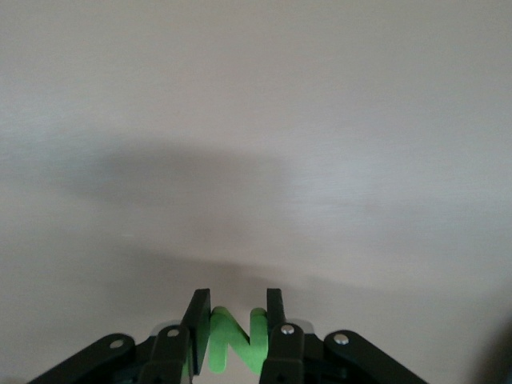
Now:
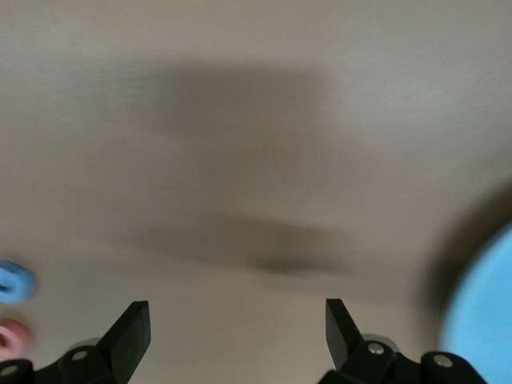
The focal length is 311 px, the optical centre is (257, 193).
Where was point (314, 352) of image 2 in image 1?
out of view
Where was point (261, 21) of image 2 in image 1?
[332, 166]
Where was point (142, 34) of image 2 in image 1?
[223, 166]
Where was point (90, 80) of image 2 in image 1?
[163, 201]
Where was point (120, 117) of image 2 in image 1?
[188, 237]
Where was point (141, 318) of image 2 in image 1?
on the gripper
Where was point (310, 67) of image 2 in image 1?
[371, 206]
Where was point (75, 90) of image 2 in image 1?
[144, 210]
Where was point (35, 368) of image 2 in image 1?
on the gripper
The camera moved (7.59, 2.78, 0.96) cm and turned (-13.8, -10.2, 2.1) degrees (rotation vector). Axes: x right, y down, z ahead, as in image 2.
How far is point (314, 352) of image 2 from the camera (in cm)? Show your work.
Match in image 1: out of view, so can't triangulate
Depth by eye ≈ 21.7 cm
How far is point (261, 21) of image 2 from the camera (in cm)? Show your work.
Match in image 1: (332, 166)
Lens distortion: small
With the camera's turn undone = (332, 166) rotated by (13.8, 10.2, -2.1) degrees = (398, 79)
Shift in x = 398 - 261 = 137 px
Pixels from centre = 398 - 257 = 141 px
Depth = (focal length · move right - pixels from centre · move ahead) / shift = (311 · 7.59 - 141 · 0.96) / 137 = (2360.49 - 135.36) / 137 = 2225.13 / 137 = 16.2 cm
